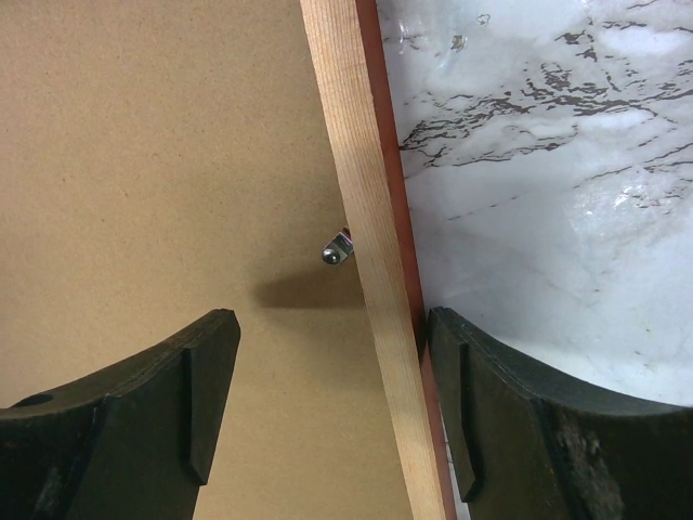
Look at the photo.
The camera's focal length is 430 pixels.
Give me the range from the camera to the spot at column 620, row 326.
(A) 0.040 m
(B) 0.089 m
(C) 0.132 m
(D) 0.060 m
C
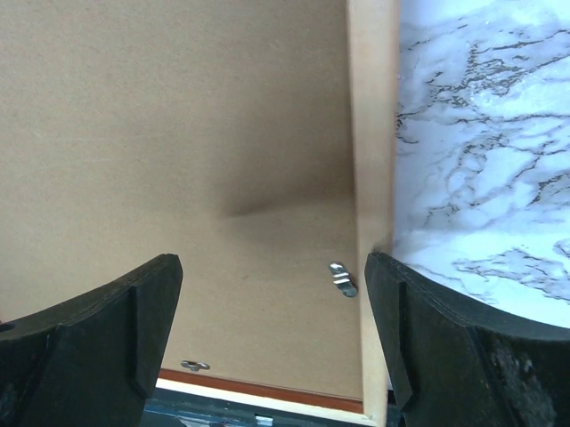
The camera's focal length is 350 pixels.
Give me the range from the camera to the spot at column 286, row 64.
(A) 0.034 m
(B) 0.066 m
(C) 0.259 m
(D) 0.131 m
D
